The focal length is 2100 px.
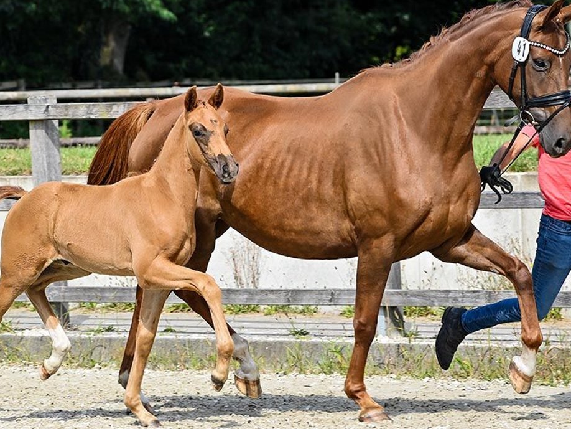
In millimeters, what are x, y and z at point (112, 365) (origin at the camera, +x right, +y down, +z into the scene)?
(-1283, 1119, 15513)

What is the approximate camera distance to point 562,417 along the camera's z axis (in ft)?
39.4

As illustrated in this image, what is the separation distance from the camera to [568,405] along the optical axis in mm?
12670

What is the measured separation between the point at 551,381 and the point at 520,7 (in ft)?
11.4

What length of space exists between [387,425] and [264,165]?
1728 mm

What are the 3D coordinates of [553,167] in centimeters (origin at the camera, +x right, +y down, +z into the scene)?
(147, -26, 1151)

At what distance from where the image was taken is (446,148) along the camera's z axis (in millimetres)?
11486

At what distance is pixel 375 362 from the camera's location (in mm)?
14971

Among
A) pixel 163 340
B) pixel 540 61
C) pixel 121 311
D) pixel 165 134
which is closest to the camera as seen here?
pixel 540 61

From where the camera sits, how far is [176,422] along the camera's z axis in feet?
39.8

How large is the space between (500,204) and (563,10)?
441cm

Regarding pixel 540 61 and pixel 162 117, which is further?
pixel 162 117

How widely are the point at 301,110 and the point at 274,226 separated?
0.73m

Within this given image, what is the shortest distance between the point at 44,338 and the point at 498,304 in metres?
4.77

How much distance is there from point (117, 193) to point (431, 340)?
3.85 m

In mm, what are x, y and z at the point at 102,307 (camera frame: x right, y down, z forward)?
(-1649, 843, 18923)

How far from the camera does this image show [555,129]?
1049 centimetres

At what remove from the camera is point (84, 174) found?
2054cm

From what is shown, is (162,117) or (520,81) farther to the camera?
(162,117)

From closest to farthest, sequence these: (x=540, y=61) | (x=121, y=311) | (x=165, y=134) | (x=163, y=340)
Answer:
(x=540, y=61) < (x=165, y=134) < (x=163, y=340) < (x=121, y=311)

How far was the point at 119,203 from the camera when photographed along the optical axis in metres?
11.7

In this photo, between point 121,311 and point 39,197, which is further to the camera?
point 121,311

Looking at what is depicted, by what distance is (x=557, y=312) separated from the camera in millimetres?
17386
